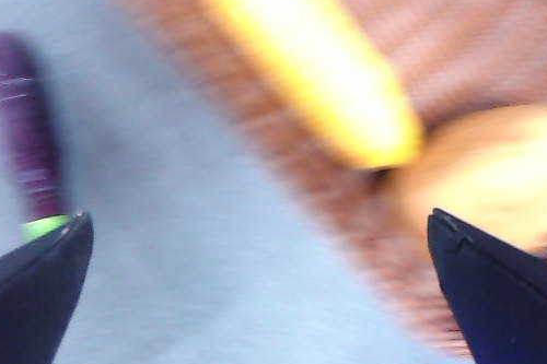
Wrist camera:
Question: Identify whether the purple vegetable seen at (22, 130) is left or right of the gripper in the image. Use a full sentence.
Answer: To center on the purple vegetable seen at (22, 130), the arm must translate left.

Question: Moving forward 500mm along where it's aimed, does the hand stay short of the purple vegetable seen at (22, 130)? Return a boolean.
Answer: False

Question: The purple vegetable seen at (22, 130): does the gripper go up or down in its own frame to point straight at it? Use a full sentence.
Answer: For pointing at the purple vegetable seen at (22, 130), the required vertical shift in the gripper's frame is down.

